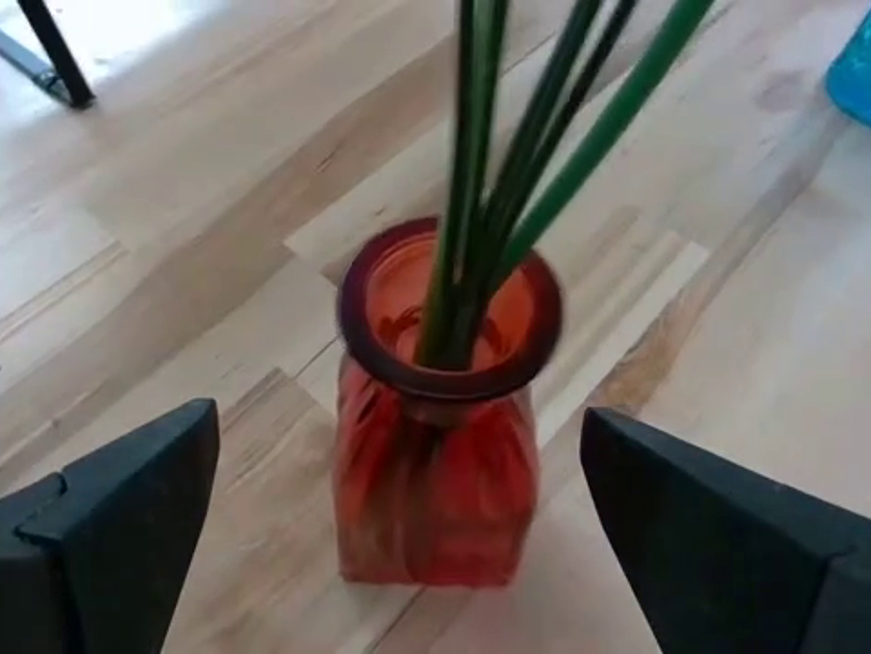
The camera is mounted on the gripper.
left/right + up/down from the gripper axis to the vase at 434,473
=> right: 0.007 m / down: 0.017 m
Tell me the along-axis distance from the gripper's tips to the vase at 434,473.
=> 0.013 m
